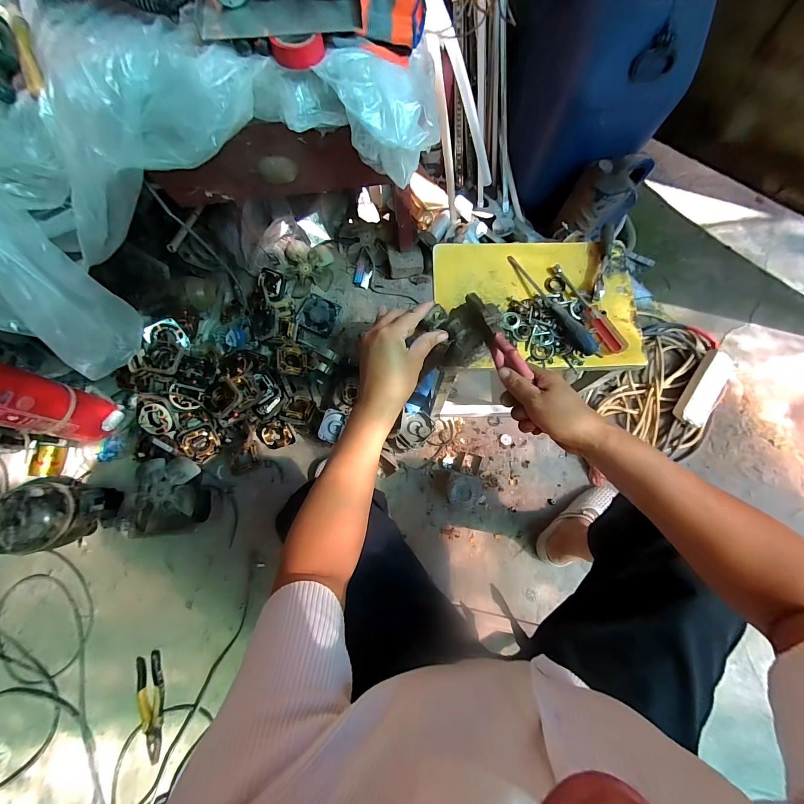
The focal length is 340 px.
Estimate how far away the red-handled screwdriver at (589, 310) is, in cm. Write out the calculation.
Edges: (555, 265), (619, 353)
True size across the line of sight ≈ 17.7 cm
Apparent size = √((619 − 555)² + (353 − 265)²) = 109 px
Distance from the camera = focal length × true size ÷ apparent size = 340 × 17.7 ÷ 109 = 55.2 cm
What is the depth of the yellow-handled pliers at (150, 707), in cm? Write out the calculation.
Edges: (153, 650), (152, 765)
True size across the line of sight ≈ 25.5 cm
Apparent size = √((153 − 152)² + (765 − 650)²) = 115 px
Distance from the camera = focal length × true size ÷ apparent size = 340 × 25.5 ÷ 115 = 75.4 cm
